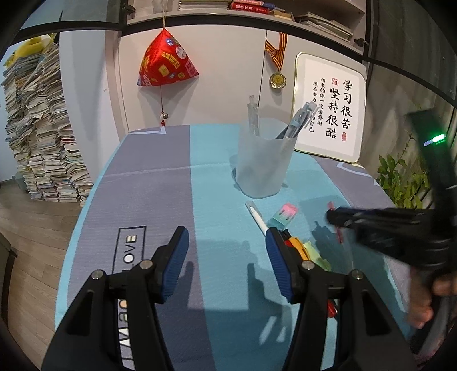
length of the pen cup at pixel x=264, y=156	112 mm
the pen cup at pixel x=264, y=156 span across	69 mm
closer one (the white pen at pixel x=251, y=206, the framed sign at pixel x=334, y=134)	The white pen
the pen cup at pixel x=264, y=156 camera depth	202 mm
